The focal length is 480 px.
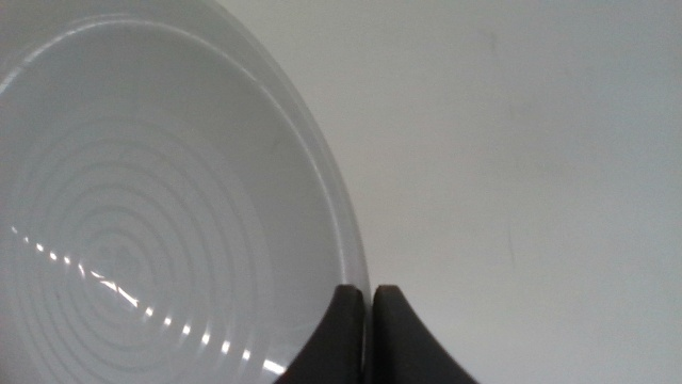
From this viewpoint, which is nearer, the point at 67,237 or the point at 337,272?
the point at 67,237

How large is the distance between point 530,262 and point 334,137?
11.0 centimetres

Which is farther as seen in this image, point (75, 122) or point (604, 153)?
point (604, 153)

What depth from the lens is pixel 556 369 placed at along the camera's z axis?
0.690 ft

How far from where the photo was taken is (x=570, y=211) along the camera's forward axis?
21.4 centimetres

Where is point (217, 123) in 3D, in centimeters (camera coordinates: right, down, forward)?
(-3.4, -2.1, 14.1)

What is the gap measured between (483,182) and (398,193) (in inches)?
1.57

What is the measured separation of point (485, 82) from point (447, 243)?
0.078 meters

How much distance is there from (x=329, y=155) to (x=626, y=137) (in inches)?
5.28

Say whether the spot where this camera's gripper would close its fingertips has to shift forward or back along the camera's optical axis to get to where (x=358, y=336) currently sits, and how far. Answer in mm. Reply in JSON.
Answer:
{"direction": "back", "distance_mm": 28}

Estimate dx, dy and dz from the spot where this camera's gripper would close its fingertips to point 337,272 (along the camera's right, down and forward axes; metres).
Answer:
(-0.006, 0.006, 0.114)

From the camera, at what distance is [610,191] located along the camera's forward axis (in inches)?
8.32

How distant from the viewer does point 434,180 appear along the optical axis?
23.0cm

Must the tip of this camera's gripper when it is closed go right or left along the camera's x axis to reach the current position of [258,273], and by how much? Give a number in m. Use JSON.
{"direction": "left", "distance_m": 0.029}

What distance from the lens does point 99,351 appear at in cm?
15.1

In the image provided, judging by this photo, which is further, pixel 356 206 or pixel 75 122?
pixel 356 206

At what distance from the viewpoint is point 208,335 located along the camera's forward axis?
0.471 feet

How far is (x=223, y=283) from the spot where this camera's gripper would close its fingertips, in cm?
4.7

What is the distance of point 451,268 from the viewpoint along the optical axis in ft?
0.738

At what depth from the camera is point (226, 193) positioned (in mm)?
141

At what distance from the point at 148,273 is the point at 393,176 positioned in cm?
12.7

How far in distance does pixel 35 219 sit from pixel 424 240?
0.518 feet

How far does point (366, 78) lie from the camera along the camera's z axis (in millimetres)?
243

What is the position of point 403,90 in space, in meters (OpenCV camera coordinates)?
(0.034, -0.051, 0.238)

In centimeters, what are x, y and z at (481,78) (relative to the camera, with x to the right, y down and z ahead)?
(7.0, -5.5, 22.9)
